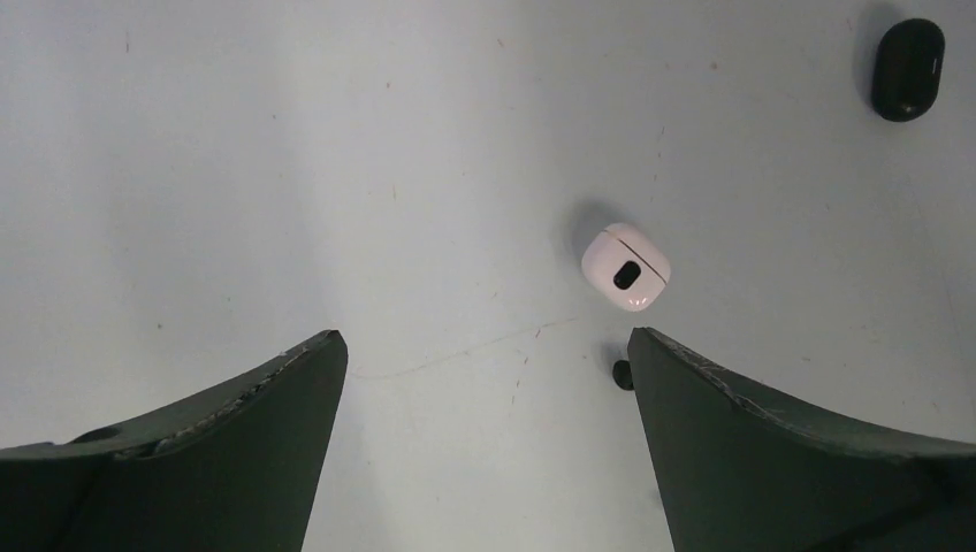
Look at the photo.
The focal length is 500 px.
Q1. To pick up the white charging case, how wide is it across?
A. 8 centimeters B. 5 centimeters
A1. B. 5 centimeters

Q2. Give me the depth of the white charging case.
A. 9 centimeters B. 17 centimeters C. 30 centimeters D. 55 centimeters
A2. C. 30 centimeters

